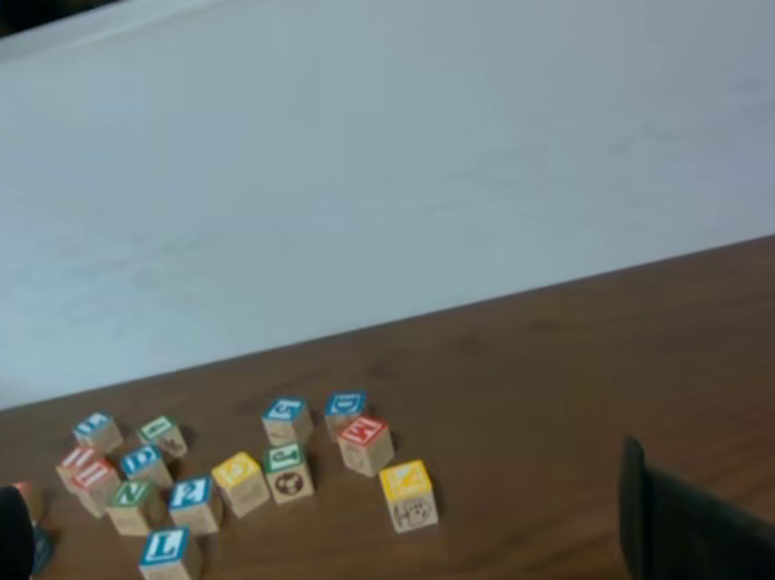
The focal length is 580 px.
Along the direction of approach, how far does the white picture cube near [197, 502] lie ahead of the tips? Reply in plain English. The white picture cube near [197, 502]: 255 mm.
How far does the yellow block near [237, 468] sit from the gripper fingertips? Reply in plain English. That's about 364 mm.
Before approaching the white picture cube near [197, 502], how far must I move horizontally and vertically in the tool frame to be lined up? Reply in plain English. Shift 85 mm to the left and 224 mm down.
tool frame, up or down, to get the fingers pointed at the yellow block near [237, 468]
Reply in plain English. For pointing at the yellow block near [237, 468], the required vertical shift in the end effector's frame is down.
